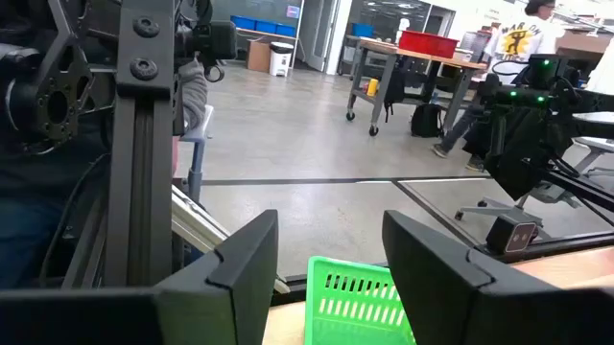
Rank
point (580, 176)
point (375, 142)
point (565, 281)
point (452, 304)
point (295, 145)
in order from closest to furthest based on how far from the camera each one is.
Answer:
point (452, 304), point (565, 281), point (580, 176), point (295, 145), point (375, 142)

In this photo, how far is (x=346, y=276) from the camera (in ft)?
0.88

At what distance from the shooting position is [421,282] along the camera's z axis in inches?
3.13

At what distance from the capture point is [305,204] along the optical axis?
2062 millimetres

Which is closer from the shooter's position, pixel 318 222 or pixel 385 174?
pixel 318 222

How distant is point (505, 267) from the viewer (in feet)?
0.22

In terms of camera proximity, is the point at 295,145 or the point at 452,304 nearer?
the point at 452,304

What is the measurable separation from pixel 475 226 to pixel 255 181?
1.60 meters

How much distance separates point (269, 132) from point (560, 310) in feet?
10.59

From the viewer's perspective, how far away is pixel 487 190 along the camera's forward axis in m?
2.89

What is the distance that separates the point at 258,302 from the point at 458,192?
2.98m

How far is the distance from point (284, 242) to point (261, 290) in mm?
1621

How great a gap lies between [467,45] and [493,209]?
2363mm

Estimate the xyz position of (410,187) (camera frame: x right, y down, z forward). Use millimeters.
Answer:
(886, 131, 2641)

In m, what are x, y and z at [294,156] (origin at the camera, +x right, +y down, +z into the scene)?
(-0.102, -0.134, 2.755)

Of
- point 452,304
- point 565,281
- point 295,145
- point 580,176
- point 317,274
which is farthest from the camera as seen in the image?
point 295,145

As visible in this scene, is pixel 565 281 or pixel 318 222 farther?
pixel 318 222

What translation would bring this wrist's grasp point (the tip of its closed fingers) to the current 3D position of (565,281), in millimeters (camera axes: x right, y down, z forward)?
(326, 123, 290)

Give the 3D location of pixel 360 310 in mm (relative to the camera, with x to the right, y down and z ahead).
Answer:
(48, 123, 275)

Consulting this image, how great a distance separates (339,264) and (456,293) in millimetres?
202

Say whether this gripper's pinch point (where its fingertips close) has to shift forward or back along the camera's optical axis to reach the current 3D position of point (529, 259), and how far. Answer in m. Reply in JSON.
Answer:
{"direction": "forward", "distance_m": 0.334}

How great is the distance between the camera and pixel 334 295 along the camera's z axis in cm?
27.1

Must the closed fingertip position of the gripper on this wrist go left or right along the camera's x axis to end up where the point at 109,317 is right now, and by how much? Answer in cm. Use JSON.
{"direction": "left", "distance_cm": 3.2}

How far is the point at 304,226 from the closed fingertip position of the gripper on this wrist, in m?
1.75

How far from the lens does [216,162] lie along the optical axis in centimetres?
238.5

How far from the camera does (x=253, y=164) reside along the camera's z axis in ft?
8.10

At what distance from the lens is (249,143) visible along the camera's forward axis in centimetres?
284.9
